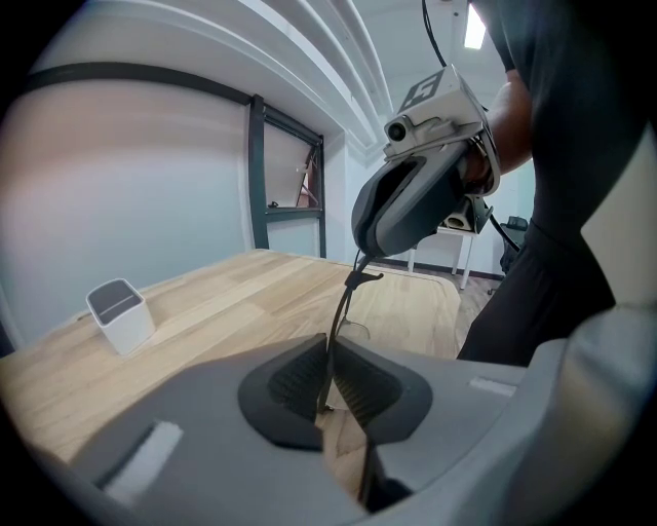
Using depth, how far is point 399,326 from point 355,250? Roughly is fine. 1982mm
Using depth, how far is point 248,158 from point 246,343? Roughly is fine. 1185mm
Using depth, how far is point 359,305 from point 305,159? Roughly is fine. 1832mm
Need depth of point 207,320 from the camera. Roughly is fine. 228mm
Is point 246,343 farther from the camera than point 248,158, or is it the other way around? Point 248,158
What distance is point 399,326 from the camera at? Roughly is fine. 222mm
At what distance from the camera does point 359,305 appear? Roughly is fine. 283mm
